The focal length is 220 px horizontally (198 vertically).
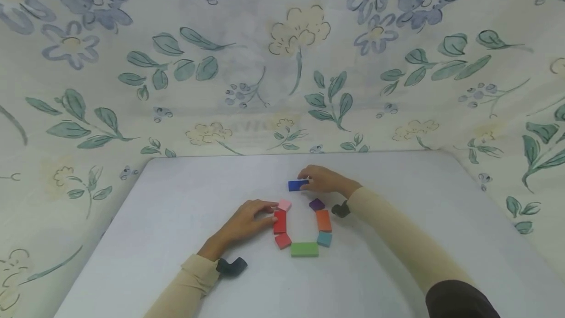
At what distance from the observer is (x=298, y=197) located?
60.3 cm

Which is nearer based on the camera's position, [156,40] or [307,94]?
[156,40]

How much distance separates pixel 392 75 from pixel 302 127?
0.279 m

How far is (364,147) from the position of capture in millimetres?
719

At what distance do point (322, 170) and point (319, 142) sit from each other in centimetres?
18.5

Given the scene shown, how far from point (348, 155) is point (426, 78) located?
322 mm

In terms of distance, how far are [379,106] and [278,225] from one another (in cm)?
44.5

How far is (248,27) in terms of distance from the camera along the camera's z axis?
454 mm

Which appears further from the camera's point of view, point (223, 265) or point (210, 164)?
point (210, 164)

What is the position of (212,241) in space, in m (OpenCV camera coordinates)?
(-0.146, 0.191, 0.475)

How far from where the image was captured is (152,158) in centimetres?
73.3

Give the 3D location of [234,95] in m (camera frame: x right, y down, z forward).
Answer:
(-0.121, -0.179, 0.570)

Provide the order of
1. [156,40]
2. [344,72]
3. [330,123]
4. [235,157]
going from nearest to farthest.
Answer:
[156,40] < [344,72] < [330,123] < [235,157]

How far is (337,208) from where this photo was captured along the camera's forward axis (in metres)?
0.529

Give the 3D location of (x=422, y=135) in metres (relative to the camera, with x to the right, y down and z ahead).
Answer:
(0.436, -0.082, 0.675)

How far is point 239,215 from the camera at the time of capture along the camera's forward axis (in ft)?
1.673

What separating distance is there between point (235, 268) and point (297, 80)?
1.603ft

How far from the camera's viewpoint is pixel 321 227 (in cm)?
54.0

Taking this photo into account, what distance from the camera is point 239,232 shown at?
490 millimetres

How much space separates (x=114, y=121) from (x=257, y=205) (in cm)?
42.6

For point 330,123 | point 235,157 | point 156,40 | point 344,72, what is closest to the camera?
point 156,40

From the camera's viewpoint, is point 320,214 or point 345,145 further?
point 345,145

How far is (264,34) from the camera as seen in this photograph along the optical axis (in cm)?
46.5
